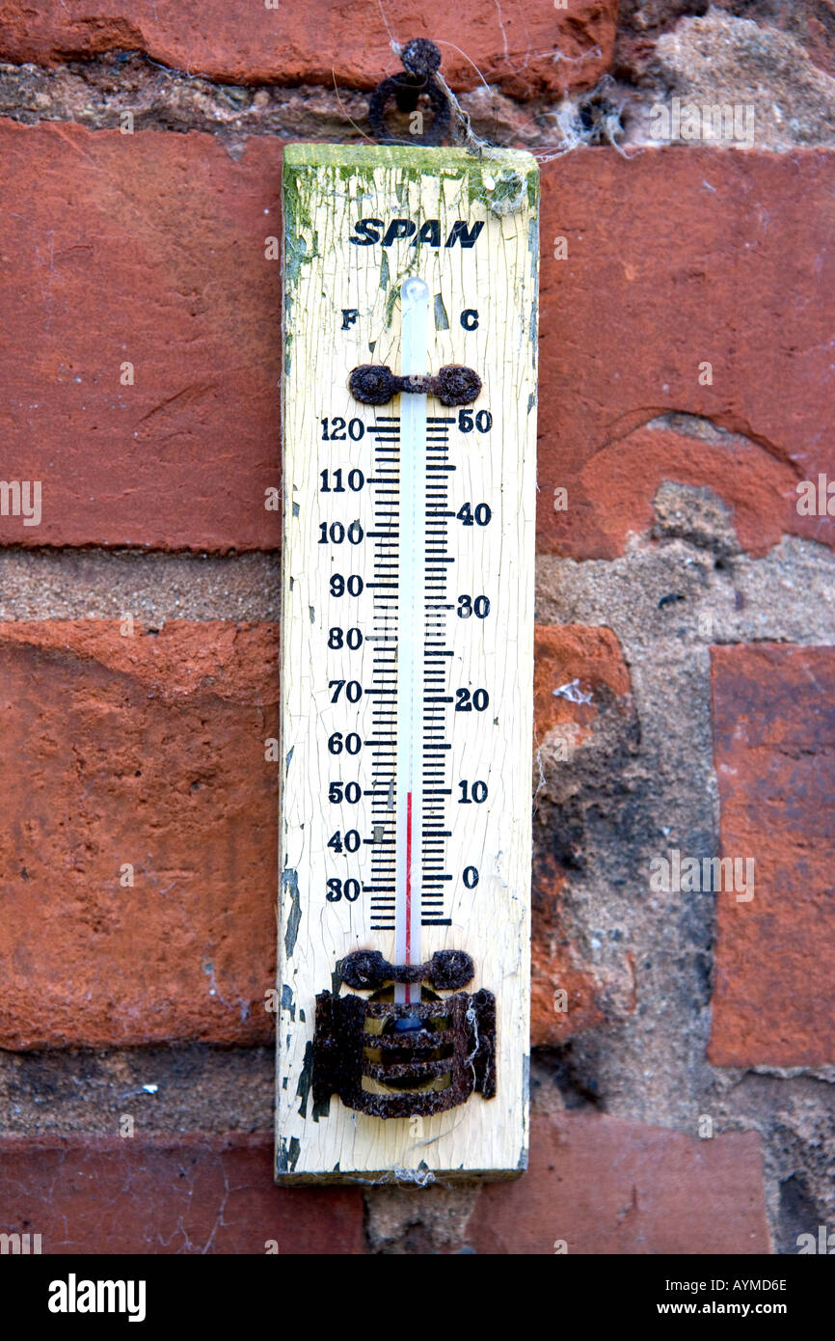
**Question:** Estimate how far from the lens the glass thermometer tube at (411, 639) is. Answer in cm.
**Answer:** 25.5

**Question:** How wide does the wall-mounted thermometer at (405, 660) measure in cm?
**Answer:** 4.0

**Question:** Grasp planning: width of the rusty metal clip at (404, 1039) in cm?
**Answer:** 3.0

**Question:** What would the wall-mounted thermometer at (405, 660) measure tip to tip in cm?
**Answer:** 17.0

**Question:** Checking: how far is the red brick at (626, 1193) from my camera right now in cm?
**Answer:** 26.8

